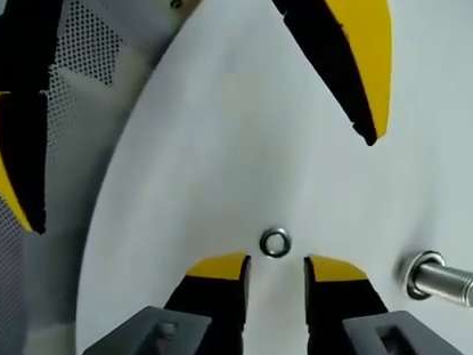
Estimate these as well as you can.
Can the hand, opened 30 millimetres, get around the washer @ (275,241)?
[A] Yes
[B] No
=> [A]
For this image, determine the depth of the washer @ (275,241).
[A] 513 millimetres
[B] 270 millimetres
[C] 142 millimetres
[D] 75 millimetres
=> [C]
